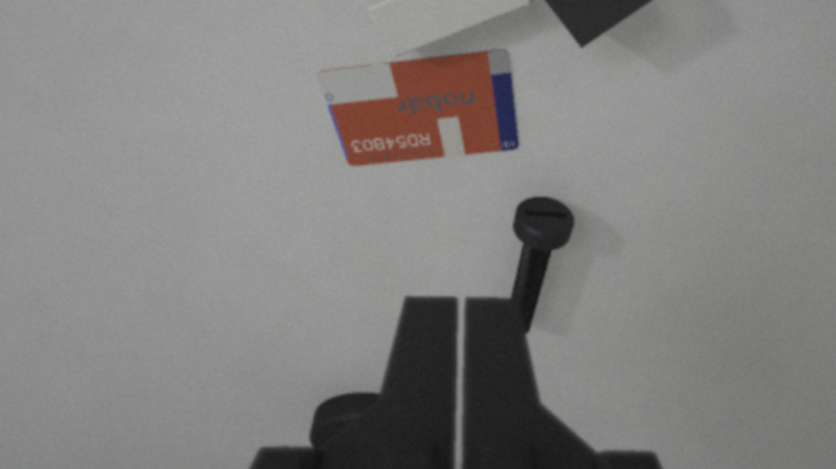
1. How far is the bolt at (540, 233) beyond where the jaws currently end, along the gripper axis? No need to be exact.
155 millimeters.
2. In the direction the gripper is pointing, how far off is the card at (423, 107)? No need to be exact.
181 millimeters.
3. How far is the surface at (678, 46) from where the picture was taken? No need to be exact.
259 millimeters.
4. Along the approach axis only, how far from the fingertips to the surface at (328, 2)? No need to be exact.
180 millimeters.
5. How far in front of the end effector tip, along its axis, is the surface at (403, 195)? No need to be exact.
185 millimeters.
